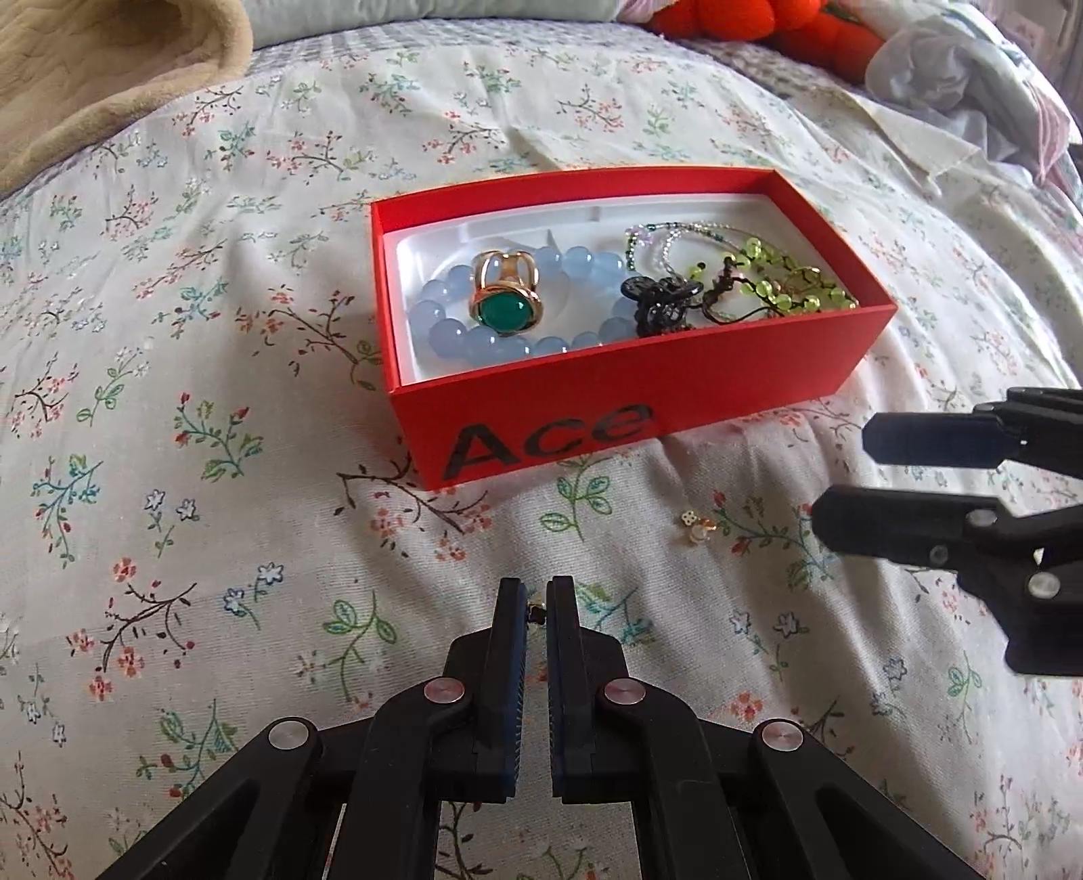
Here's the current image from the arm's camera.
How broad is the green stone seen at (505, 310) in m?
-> 0.016m
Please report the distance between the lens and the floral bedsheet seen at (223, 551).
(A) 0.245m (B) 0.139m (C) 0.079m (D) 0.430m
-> (B)
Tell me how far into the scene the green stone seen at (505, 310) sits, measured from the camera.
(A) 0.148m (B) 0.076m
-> (A)
